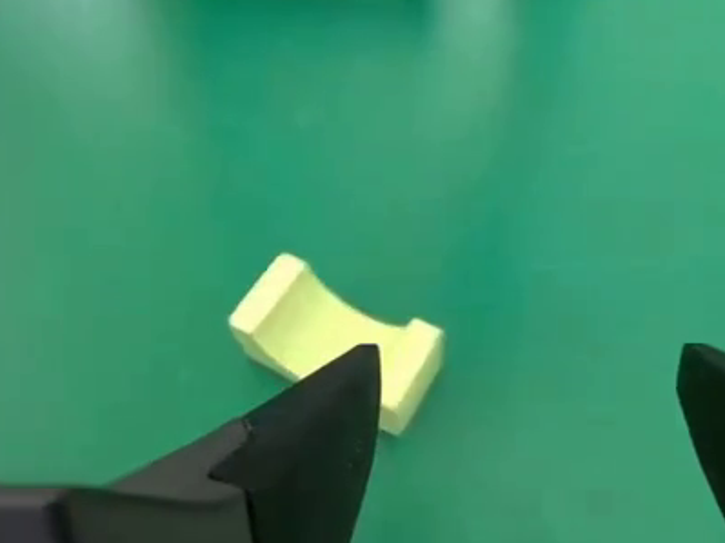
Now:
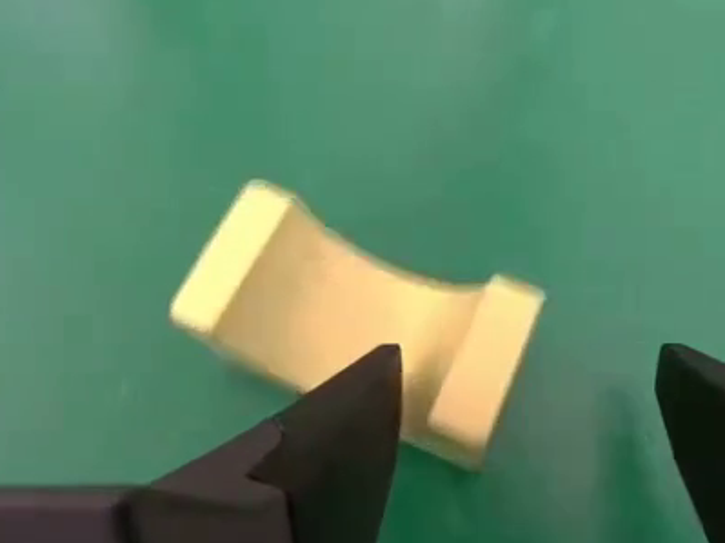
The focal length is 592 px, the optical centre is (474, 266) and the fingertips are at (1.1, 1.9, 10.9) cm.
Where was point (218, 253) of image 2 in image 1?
[259, 291]
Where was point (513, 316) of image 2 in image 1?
[419, 344]
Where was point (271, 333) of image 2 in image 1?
[283, 340]
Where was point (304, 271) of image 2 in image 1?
[307, 308]
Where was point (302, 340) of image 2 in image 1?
[300, 347]
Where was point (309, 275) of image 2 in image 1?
[310, 310]
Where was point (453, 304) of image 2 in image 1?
[392, 335]
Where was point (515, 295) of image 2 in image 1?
[423, 332]
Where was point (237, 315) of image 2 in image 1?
[266, 328]
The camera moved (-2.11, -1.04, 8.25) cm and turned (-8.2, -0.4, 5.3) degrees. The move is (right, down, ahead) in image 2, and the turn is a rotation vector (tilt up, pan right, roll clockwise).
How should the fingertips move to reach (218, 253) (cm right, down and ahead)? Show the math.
In image 1: (259, 291)
Lens distortion: small
Corrected for the turn = (259, 291) rotated by (8.2, 0.4, -5.3) degrees = (263, 226)
Shift in x = 263 - 218 = 45 px
Pixels from centre = 263 - 474 = -211 px
Depth = (focal length * move right - pixels from centre * move ahead) / shift = (592 * (-2.11) - (-211) * 8.25) / 45 = (-1249.12 - (-1740.75)) / 45 = 491.63 / 45 = 10.9 cm
Right of the camera = (x - centre x) * depth / focal length = (218 - 474) * 10.9 / 592 = -4.7 cm
Down from the camera = (y - centre y) * depth / focal length = (253 - 266) * 10.9 / 592 = -0.2 cm
From the fingertips = (right, down, depth) - fingertips = (-4.7, -0.2, 10.9) - (1.1, 1.9, 10.9) = (-5.8, -2.1, 0.0) cm
Would the fingertips close on that exact spot? no
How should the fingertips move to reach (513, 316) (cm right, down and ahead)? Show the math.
In image 1: (419, 344)
Lens distortion: small
Corrected for the turn = (419, 344) rotated by (8.2, 0.4, -5.3) degrees = (427, 263)
Shift in x = 427 - 513 = -86 px
Pixels from centre = 427 - 474 = -47 px
Depth = (focal length * move right - pixels from centre * move ahead) / shift = (592 * (-2.11) - (-47) * 8.25) / (-86) = (-1249.12 - (-387.75)) / (-86) = -861.37 / (-86) = 10.0 cm
Right of the camera = (x - centre x) * depth / focal length = (513 - 474) * 10.0 / 592 = 0.7 cm
Down from the camera = (y - centre y) * depth / focal length = (316 - 266) * 10.0 / 592 = 0.8 cm
From the fingertips = (right, down, depth) - fingertips = (0.7, 0.8, 10.0) - (1.1, 1.9, 10.9) = (-0.4, -1.1, -0.9) cm
Would the fingertips close on that exact spot? maybe
